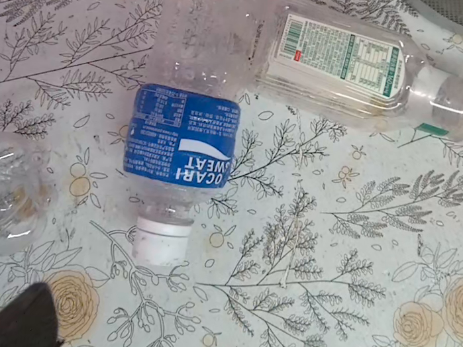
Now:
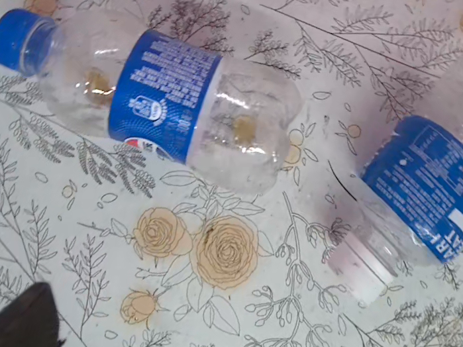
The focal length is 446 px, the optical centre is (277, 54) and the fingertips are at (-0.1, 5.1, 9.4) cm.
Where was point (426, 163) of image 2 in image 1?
[146, 119]
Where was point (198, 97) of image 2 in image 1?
out of view
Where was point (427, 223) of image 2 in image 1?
[164, 166]
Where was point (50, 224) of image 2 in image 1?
out of view
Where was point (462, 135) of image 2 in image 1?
[167, 79]
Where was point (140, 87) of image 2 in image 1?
out of view
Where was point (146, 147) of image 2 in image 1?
out of view
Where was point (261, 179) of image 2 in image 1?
[62, 225]
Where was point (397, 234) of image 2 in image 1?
[171, 191]
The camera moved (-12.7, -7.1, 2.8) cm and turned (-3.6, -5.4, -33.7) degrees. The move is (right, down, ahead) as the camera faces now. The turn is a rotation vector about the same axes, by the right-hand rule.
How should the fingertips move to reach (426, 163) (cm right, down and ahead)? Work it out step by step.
Same point in image 1: (146, 119)
Lens distortion: small
Corrected for the turn = (146, 119) rotated by (3.6, 5.4, 33.7) degrees = (183, 22)
Parallax in x = 183 - 426 = -243 px
Pixels from centre = 183 - 277 = -94 px
Depth = (focal length * move right - pixels from centre * move ahead) / parallax = (446 * (-12.7) - (-94) * 2.8) / (-243) = (-5664.2 - (-263.2)) / (-243) = -5401 / (-243) = 22.2 cm
Right of the camera ≈ 7.5 cm
Down from the camera ≈ 5.1 cm
Offset = (right, down, depth) - fingertips = (7.5, 5.1, 22.2) - (-0.1, 5.1, 9.4) = (7.6, 0.0, 12.8) cm
Between the fingers? no
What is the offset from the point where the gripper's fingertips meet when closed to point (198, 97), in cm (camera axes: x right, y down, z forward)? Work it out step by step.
Same point in image 1: out of view, so can't triangulate
Depth by eye ≈ 21.2 cm
Right of the camera ≈ -3.8 cm
Down from the camera ≈ 1.9 cm
Offset = (right, down, depth) - fingertips = (-3.8, 1.9, 21.2) - (-0.1, 5.1, 9.4) = (-3.7, -3.2, 11.8) cm
Between the fingers? no
